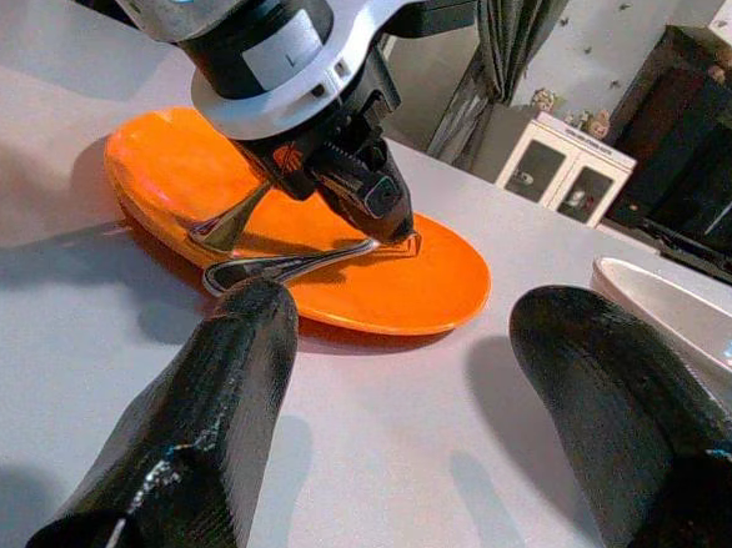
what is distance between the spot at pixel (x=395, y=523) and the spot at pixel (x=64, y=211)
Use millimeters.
170 mm
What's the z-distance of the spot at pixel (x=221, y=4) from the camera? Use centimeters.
13.3 cm
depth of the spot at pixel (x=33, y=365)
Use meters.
0.131 m
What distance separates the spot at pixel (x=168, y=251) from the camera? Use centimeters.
20.5 cm
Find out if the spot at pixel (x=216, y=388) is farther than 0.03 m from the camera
yes
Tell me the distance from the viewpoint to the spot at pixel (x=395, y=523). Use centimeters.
13.9 cm
